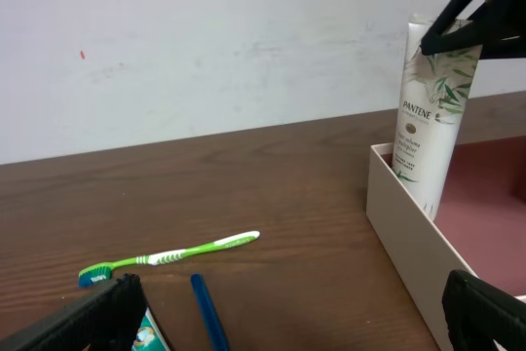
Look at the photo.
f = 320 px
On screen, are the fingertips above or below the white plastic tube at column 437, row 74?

In the photo, the fingertips are below the white plastic tube at column 437, row 74.

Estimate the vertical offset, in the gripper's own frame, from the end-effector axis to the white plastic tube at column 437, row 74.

In end-effector coordinates, the vertical delta from the gripper's pointing axis to the white plastic tube is 3.7 cm up.

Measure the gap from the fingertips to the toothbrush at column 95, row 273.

Distance from the fingertips to the toothbrush: 29.6 cm.

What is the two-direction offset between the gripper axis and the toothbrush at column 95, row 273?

To line the gripper up with the toothbrush at column 95, row 273 in its own frame, it should move 19.0 cm to the left and 15.3 cm down.

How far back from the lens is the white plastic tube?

In camera coordinates, the white plastic tube has a depth of 23.4 cm.

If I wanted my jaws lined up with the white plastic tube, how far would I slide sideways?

Measured left/right from the fingertips, the white plastic tube sits 11.3 cm to the right.

